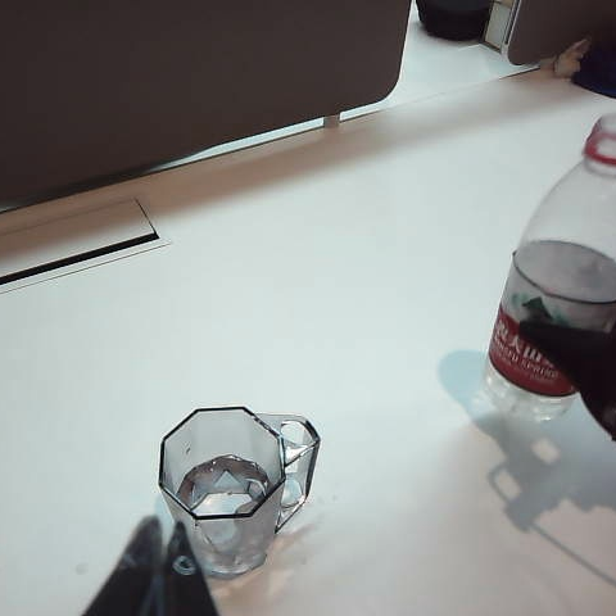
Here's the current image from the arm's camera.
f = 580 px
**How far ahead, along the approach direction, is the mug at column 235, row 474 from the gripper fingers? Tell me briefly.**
25.7 centimeters more.

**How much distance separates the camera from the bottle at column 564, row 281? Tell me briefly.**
The depth is 36.7 centimeters.

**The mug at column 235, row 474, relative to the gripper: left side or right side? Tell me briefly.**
Right, that's it.

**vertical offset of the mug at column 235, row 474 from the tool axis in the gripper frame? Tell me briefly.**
The gripper should go 23.9 centimeters down.

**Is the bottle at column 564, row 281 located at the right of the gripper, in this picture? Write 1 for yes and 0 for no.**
1

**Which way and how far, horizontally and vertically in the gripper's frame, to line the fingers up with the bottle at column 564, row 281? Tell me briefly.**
It's 22.1 centimeters right and 8.3 centimeters down.

